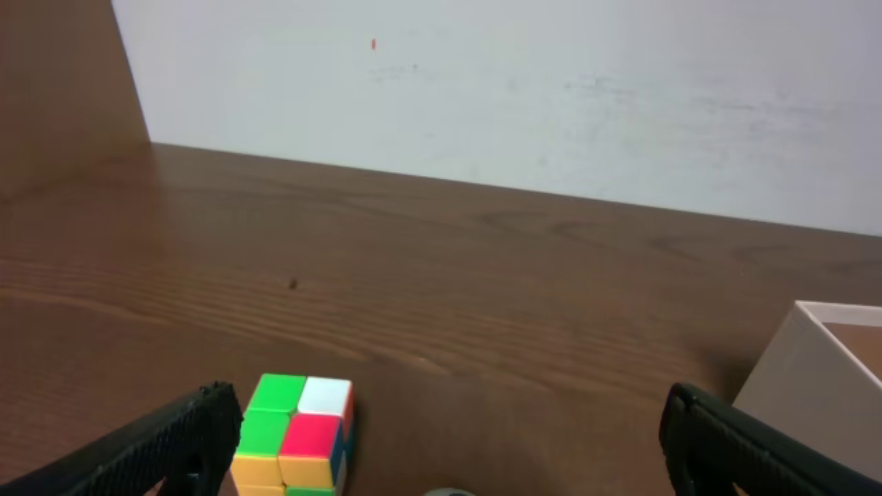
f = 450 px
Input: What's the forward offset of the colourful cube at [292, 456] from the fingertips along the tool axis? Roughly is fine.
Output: The colourful cube at [292, 456]: 0.07 m.
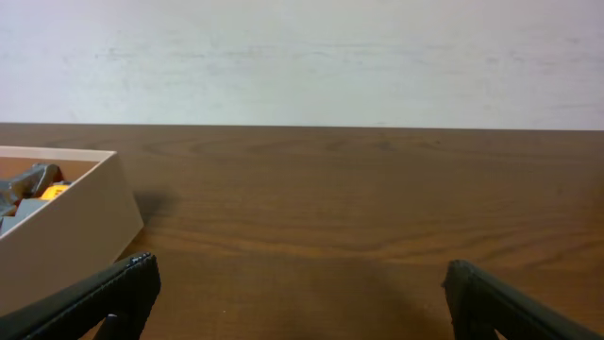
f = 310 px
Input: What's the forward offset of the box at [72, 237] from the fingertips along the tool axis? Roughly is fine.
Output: The box at [72, 237]: 0.14 m.
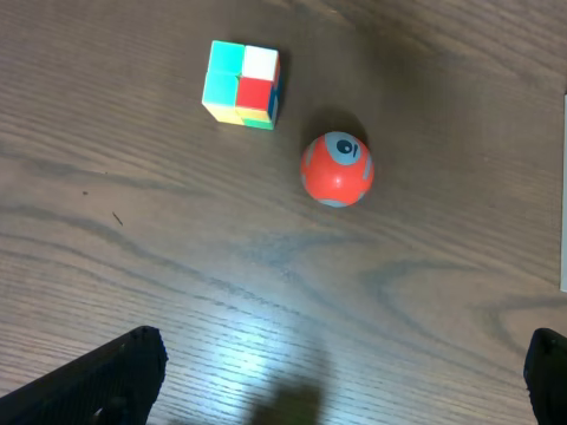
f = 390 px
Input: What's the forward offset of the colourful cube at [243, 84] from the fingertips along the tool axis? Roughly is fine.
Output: The colourful cube at [243, 84]: 0.23 m.
